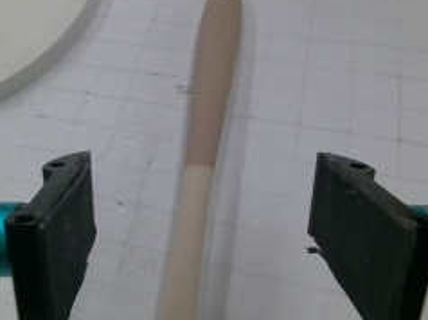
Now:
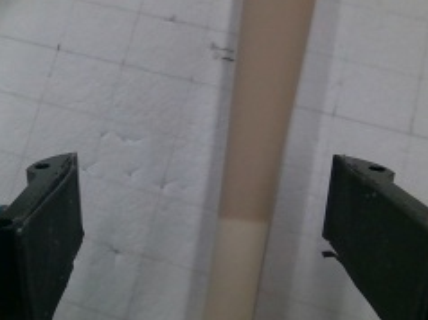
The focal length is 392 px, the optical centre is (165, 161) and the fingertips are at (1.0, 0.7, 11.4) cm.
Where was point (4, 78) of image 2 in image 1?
[53, 111]
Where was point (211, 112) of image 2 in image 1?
[179, 121]
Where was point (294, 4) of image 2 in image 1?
[223, 59]
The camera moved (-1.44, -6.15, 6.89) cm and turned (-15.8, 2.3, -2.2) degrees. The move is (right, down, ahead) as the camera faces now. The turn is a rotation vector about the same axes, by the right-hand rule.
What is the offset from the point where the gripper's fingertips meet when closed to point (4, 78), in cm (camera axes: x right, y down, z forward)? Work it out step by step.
In image 1: (53, 111)
Lens distortion: small
Corrected for the turn = (53, 111) rotated by (15.8, -2.3, 2.2) degrees = (30, -13)
Disparity in y = -13 − 78 = -91 px
Pixels from centre = -13 − 161 = -174 px
Depth = (focal length × move down − pixels from centre × move ahead) / disparity = (392 × (-6.15) − (-174) × 6.89) / (-91) = (-2410.8 − (-1198.86)) / (-91) = -1211.94 / (-91) = 13.3 cm
Right of the camera = (x − centre x) × depth / focal length = (4 − 165) × 13.3 / 392 = -5.5 cm
Down from the camera = (y − centre y) × depth / focal length = (78 − 161) × 13.3 / 392 = -2.8 cm
From the fingertips = (right, down, depth) − fingertips = (-5.5, -2.8, 13.3) − (1.0, 0.7, 11.4) = (-6.5, -3.5, 1.9) cm
Between the fingers? no
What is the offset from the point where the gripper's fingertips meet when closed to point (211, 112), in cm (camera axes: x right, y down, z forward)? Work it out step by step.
In image 1: (179, 121)
Lens distortion: small
Corrected for the turn = (179, 121) rotated by (15.8, -2.3, 2.2) degrees = (167, 6)
Disparity in y = 6 − 112 = -106 px
Pixels from centre = 6 − 161 = -155 px
Depth = (focal length × move down − pixels from centre × move ahead) / disparity = (392 × (-6.15) − (-155) × 6.89) / (-106) = (-2410.8 − (-1067.95)) / (-106) = -1342.85 / (-106) = 12.7 cm
Right of the camera = (x − centre x) × depth / focal length = (211 − 165) × 12.7 / 392 = 1.5 cm
Down from the camera = (y − centre y) × depth / focal length = (112 − 161) × 12.7 / 392 = -1.6 cm
From the fingertips = (right, down, depth) − fingertips = (1.5, -1.6, 12.7) − (1.0, 0.7, 11.4) = (0.5, -2.3, 1.3) cm
Between the fingers? no
